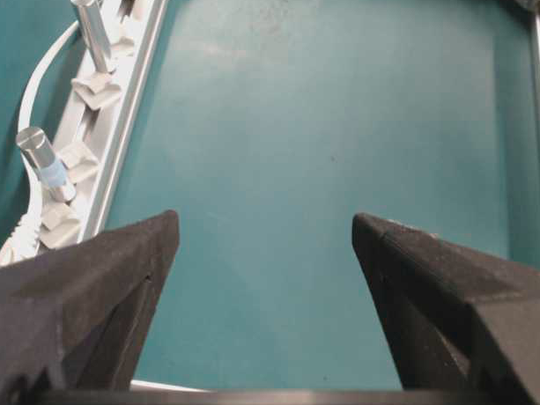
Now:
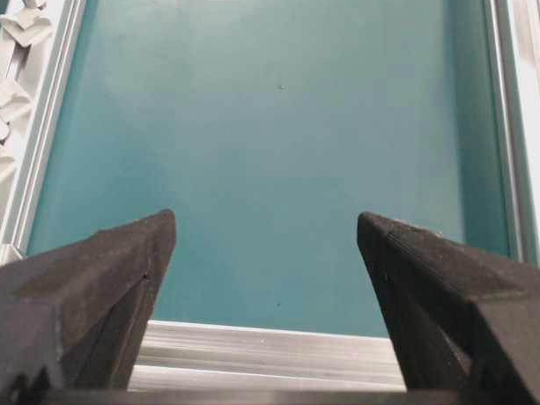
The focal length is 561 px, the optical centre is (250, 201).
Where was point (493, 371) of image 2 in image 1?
on the gripper
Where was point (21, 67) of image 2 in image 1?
[88, 129]
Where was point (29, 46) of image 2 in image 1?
[98, 109]
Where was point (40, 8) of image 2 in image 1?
[111, 73]
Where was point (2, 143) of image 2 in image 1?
[68, 203]
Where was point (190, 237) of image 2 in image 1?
[241, 305]
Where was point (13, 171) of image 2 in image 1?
[77, 231]
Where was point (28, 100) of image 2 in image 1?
[96, 163]
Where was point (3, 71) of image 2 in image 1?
[72, 133]
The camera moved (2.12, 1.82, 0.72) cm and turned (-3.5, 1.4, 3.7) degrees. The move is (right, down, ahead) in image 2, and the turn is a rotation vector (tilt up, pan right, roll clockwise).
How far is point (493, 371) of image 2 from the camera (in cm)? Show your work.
In image 1: it moves with the camera, so can't triangulate
Depth: about 8.6 cm
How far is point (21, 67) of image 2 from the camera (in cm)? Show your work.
In image 1: (88, 129)
Lens distortion: small
Without the rotation = (88, 129) rotated by (3.5, -1.4, -3.7) degrees = (66, 104)
Disparity in x = 66 - 21 = 45 px
Pixels from centre = 66 - 250 = -184 px
Depth = (focal length * move right - pixels from centre * move ahead) / disparity = (561 * 2.12 - (-184) * 0.72) / 45 = (1189.32 - (-132.48)) / 45 = 1321.8 / 45 = 29.4 cm
